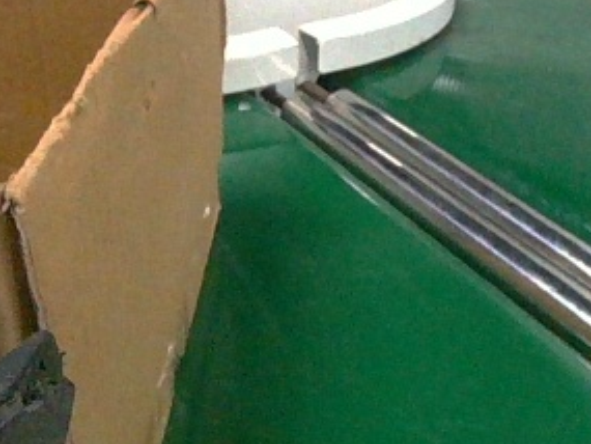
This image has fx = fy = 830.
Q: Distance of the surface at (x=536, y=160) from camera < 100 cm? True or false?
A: True
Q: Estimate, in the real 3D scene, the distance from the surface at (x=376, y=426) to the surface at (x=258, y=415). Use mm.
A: 56 mm
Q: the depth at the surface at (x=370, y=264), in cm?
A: 50.5 cm
